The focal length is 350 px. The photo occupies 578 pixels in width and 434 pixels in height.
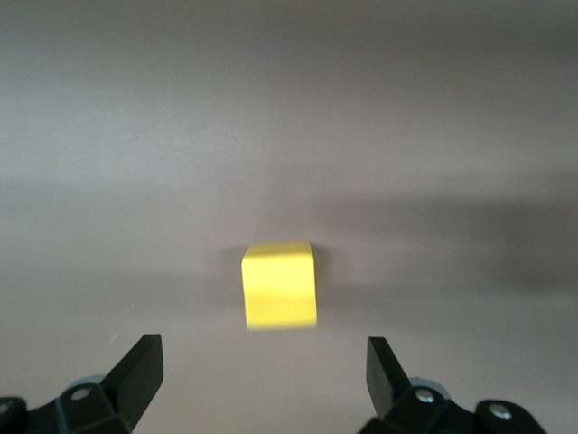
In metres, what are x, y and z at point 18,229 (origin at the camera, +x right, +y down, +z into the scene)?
(-0.229, 0.009, 0.290)

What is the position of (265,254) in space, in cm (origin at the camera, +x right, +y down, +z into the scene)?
(-1.9, 2.6, 24.8)

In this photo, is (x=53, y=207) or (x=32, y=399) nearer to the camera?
(x=53, y=207)

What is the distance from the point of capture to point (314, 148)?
27.4 cm

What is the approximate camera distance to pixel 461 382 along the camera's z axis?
29.6cm

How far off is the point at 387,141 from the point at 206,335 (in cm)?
21.9

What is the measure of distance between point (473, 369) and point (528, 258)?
0.104 m

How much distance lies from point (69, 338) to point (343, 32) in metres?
0.340

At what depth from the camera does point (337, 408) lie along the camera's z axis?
30.3 cm

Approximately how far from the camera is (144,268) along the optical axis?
0.954 feet

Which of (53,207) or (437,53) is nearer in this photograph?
(437,53)

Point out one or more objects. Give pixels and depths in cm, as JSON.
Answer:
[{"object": "block", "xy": [279, 285], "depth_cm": 23.5}]

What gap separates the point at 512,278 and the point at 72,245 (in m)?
0.365

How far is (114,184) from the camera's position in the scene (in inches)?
11.11

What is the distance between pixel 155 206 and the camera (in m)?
0.283

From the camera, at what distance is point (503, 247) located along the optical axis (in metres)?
0.279

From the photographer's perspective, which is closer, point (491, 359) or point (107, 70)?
point (107, 70)

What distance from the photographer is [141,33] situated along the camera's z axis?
26.5cm
